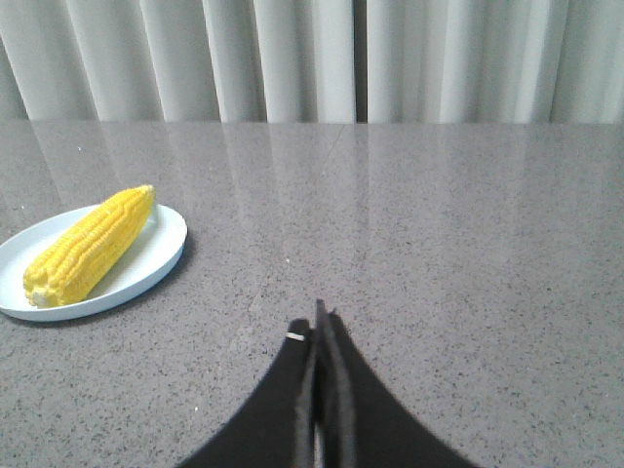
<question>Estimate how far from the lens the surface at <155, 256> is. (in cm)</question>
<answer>~46.9 centimeters.</answer>
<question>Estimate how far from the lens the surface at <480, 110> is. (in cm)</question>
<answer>~76.5 centimeters.</answer>
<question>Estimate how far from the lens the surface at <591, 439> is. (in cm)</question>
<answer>~27.4 centimeters.</answer>
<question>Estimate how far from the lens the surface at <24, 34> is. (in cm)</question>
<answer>~86.2 centimeters.</answer>
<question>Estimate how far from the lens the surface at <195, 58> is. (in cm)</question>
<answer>~82.4 centimeters.</answer>
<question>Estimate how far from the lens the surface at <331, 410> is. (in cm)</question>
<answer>~7.9 centimeters.</answer>
